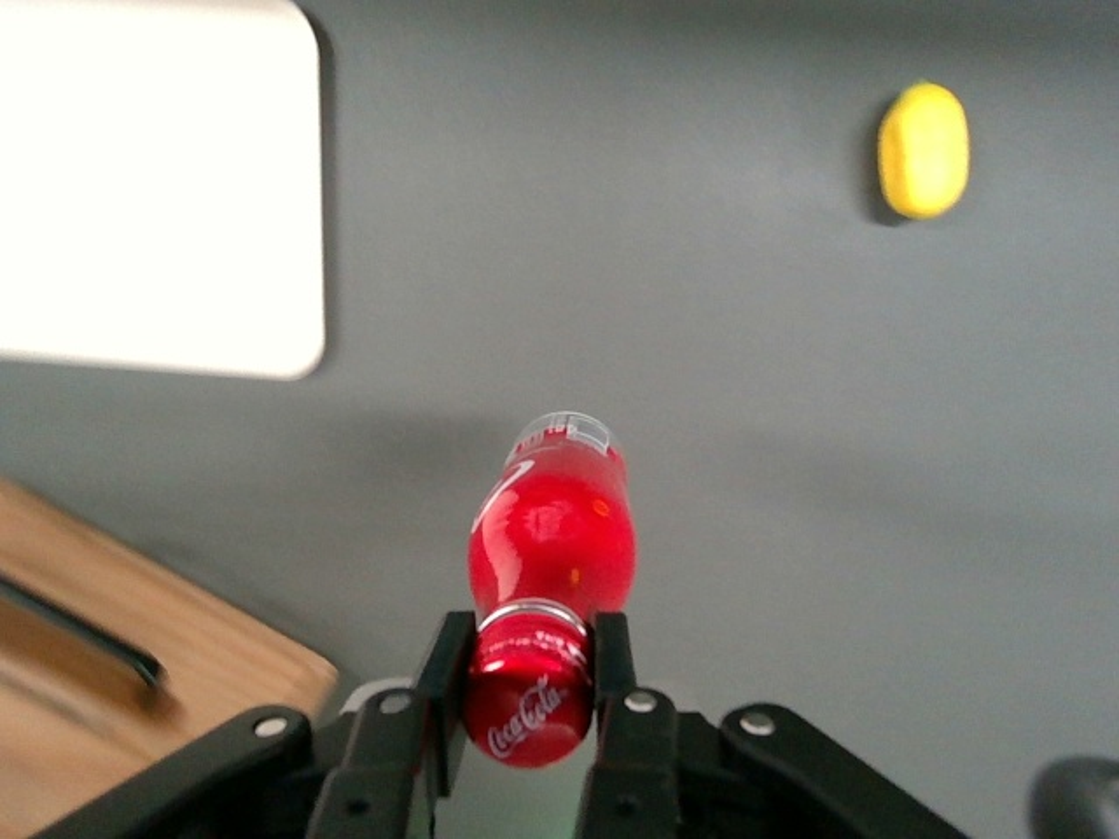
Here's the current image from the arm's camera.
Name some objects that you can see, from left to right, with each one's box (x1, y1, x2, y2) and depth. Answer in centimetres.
wooden board: [0, 479, 337, 839]; 42.4 cm
white rectangular tray: [0, 0, 325, 378]; 49.2 cm
yellow oval object: [878, 82, 969, 218]; 43.0 cm

